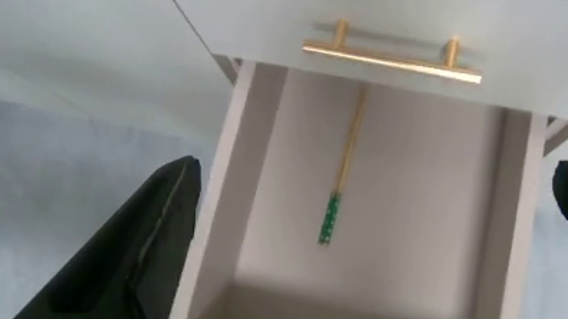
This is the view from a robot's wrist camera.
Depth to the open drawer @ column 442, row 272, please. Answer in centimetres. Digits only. 57.9
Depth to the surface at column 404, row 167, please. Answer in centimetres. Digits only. 62.3
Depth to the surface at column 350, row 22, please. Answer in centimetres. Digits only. 36.7
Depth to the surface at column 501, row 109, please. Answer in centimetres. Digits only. 62.0
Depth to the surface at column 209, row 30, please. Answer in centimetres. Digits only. 45.2
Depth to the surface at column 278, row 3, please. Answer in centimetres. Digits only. 36.8
